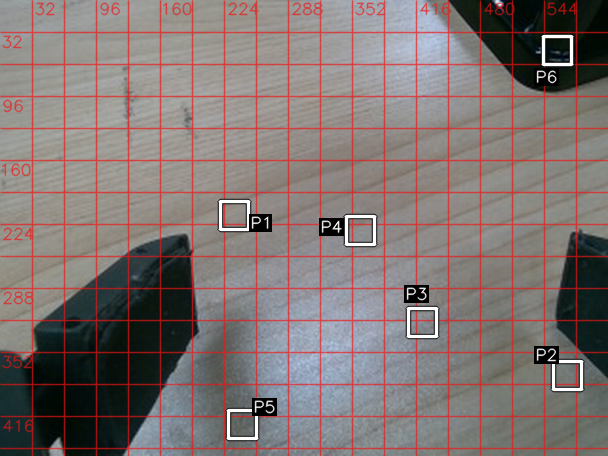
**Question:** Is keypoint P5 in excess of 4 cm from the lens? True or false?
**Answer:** True.

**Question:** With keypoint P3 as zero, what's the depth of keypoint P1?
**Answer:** 2.2 cm.

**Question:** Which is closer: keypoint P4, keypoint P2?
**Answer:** Keypoint P2.

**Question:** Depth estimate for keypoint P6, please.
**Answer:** 13.3 cm.

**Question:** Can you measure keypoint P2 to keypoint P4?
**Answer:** 6.4 cm.

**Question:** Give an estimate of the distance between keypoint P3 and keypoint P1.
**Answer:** 6.4 cm.

